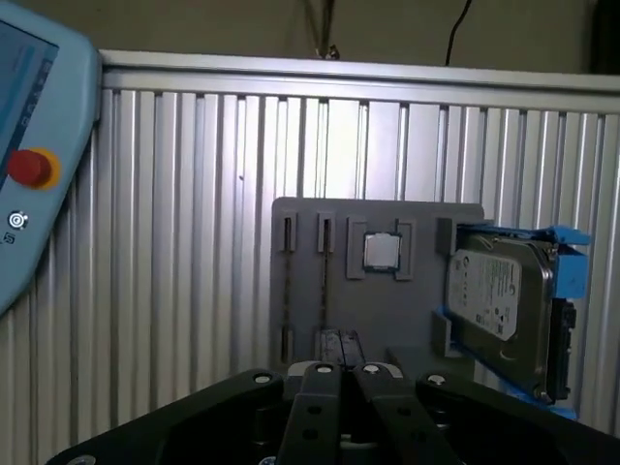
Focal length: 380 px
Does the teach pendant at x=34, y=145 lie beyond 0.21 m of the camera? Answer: Yes
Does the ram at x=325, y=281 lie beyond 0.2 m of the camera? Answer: Yes
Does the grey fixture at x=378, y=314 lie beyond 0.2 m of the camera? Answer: Yes
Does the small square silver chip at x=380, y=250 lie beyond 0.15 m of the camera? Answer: Yes
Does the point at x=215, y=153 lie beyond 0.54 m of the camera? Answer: No
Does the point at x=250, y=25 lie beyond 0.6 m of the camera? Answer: Yes
